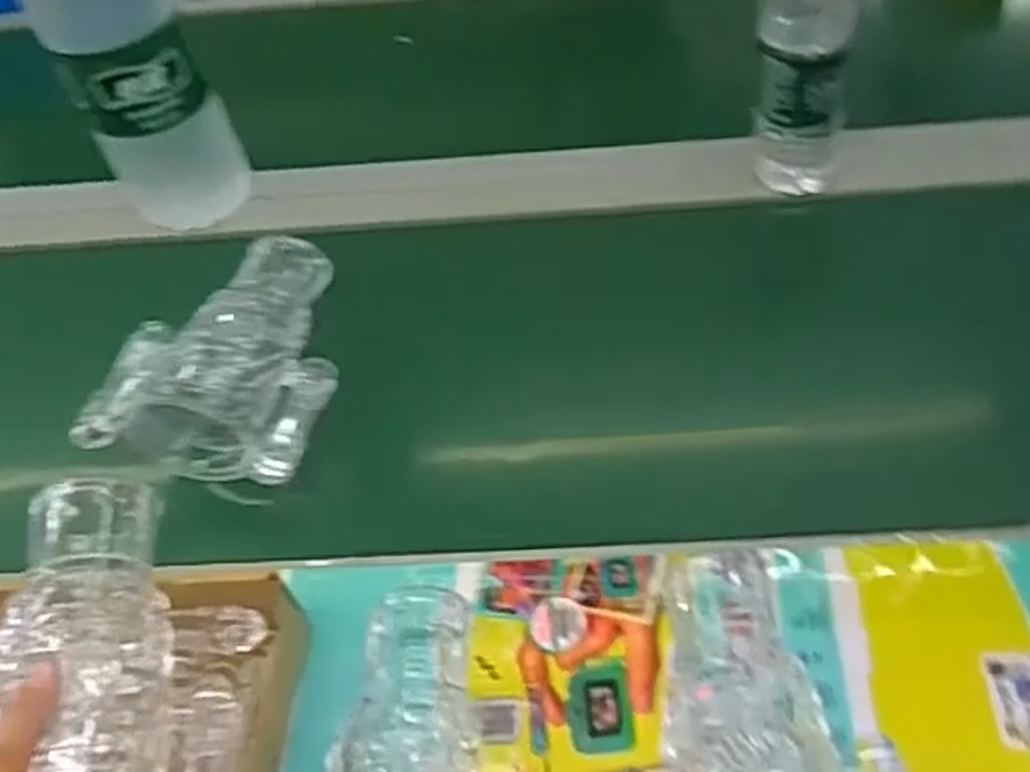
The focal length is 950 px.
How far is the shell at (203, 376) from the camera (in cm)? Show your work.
Edge pixels: (93, 393), (336, 391)
Real size: about 16.0 cm
Apparent size = sqrt((336 - 93)^2 + (393 - 391)^2) = 243 px
Depth = focal length * real size / apparent size = 950 * 16.0 / 243 = 62.6 cm
